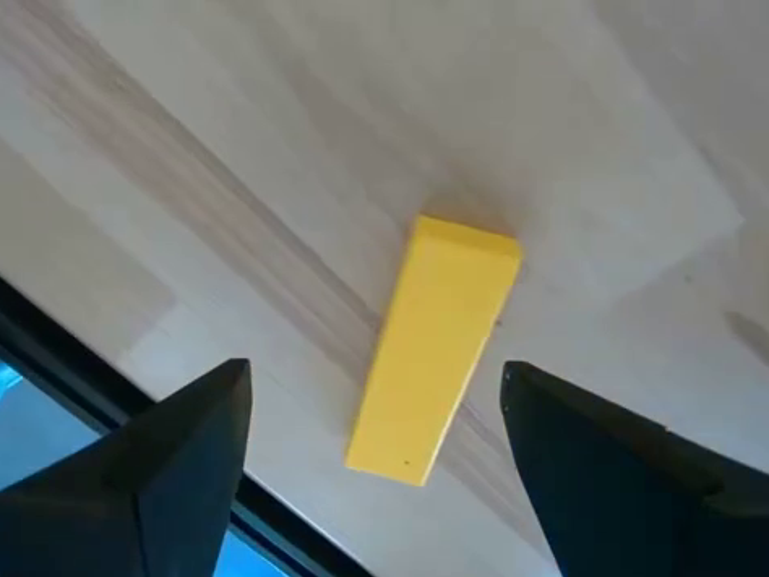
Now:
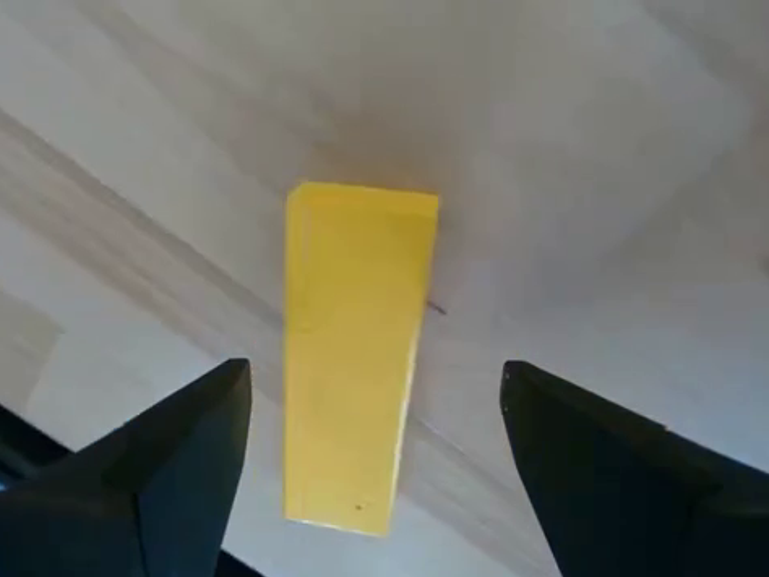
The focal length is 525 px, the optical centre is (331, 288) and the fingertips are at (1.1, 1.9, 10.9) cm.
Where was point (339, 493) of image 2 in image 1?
[392, 451]
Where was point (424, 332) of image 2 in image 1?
[489, 342]
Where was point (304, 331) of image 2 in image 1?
[397, 332]
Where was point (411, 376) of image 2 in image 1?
[470, 374]
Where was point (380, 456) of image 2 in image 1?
[431, 428]
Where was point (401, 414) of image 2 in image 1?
[456, 400]
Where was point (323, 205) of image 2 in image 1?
[435, 235]
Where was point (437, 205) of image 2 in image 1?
[520, 250]
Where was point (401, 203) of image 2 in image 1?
[490, 242]
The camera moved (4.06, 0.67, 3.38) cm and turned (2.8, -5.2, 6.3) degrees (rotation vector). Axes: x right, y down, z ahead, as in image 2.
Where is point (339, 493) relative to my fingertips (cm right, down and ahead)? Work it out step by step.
Same point in image 1: (392, 451)
Lens distortion: small
Corrected for the turn = (392, 451) rotated by (-2.8, 5.2, -6.3) degrees = (462, 472)
Parallax in x = 462 - 339 = 123 px
Pixels from centre = 462 - 331 = 131 px
Depth = (focal length × move right - pixels from centre × move ahead) / parallax = (525 × 4.06 - 131 × 3.38) / 123 = (2131.5 - 442.78) / 123 = 1688.72 / 123 = 13.7 cm
Right of the camera = (x - centre x) × depth / focal length = (339 - 331) × 13.7 / 525 = 0.2 cm
Down from the camera = (y - centre y) × depth / focal length = (493 - 288) × 13.7 / 525 = 5.3 cm
From the fingertips = (right, down, depth) - fingertips = (0.2, 5.3, 13.7) - (1.1, 1.9, 10.9) = (-0.9, 3.4, 2.8) cm
Would closing now pinch that exact spot? no
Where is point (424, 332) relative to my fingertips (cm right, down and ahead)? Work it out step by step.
Same point in image 1: (489, 342)
Lens distortion: small
Corrected for the turn = (489, 342) rotated by (-2.8, 5.2, -6.3) degrees = (550, 349)
Parallax in x = 550 - 424 = 126 px
Pixels from centre = 550 - 331 = 219 px
Depth = (focal length × move right - pixels from centre × move ahead) / parallax = (525 × 4.06 - 219 × 3.38) / 126 = (2131.5 - 740.22) / 126 = 1391.28 / 126 = 11.0 cm
Right of the camera = (x - centre x) × depth / focal length = (424 - 331) × 11.0 / 525 = 1.9 cm
Down from the camera = (y - centre y) × depth / focal length = (332 - 288) × 11.0 / 525 = 0.9 cm
From the fingertips = (right, down, depth) - fingertips = (1.9, 0.9, 11.0) - (1.1, 1.9, 10.9) = (0.8, -1.0, 0.1) cm
Would closing now pinch that exact spot? yes
